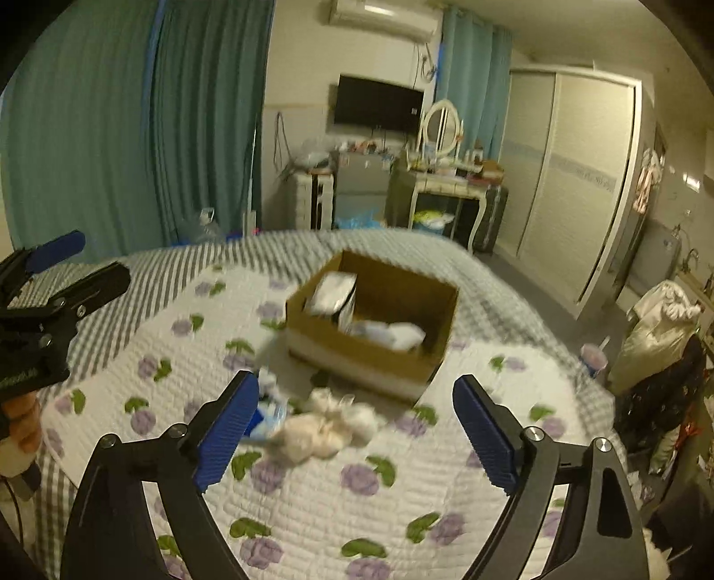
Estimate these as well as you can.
**Question:** Give the depth of point (157, 229) relative to the camera.
**Answer:** That's 68.9 inches.

**Question:** What's the range from the camera to point (226, 512)?
**Answer:** Depth: 8.3 inches.

**Question:** I need to know which is nearer the camera, point (390, 473) or point (203, 207).
**Answer:** Point (390, 473), I think.

**Question:** Determine whether point (141, 195) is located at a distance greater than 120 inches from the camera.
**Answer:** No.

**Question:** Between point (479, 298) and point (490, 435), which is at greater depth?
**Answer:** My answer is point (479, 298).

**Question:** dist point (479, 298) to point (390, 473)?
**Answer:** They're about 16.6 inches apart.

**Question:** I'd like to know the distance between point (141, 195) and point (226, 512).
**Answer:** approx 83.6 inches

